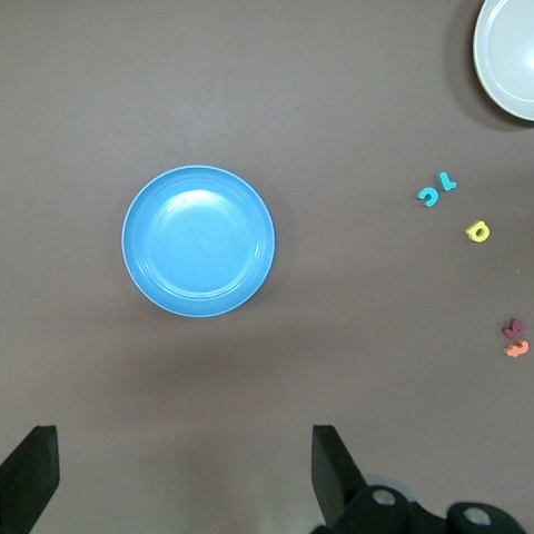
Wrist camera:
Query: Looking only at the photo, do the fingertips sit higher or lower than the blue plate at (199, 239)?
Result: Lower.
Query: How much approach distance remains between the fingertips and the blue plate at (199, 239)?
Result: Approximately 417 millimeters.
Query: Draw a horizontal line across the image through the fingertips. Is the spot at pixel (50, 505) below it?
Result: Yes.
